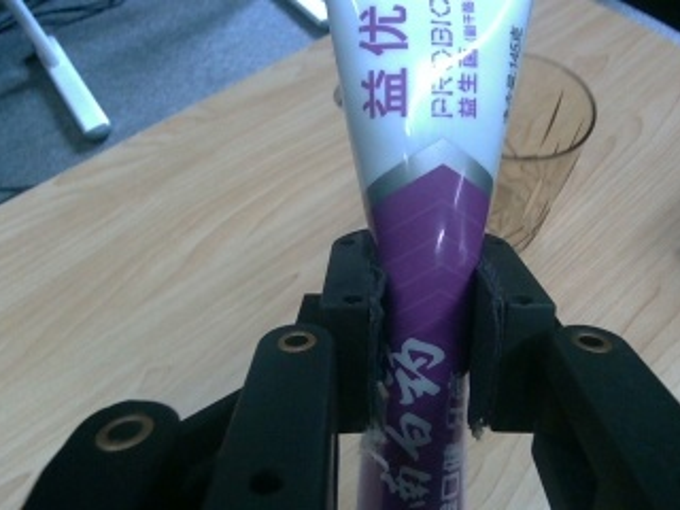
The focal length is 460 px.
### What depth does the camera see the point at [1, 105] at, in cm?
137.5

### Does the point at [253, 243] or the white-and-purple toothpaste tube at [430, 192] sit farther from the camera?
point at [253, 243]

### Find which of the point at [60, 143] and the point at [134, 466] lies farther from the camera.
point at [60, 143]

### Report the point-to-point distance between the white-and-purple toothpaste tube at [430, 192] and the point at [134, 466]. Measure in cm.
6.1

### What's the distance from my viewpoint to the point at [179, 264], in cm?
31.3

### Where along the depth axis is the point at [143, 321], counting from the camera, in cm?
29.3

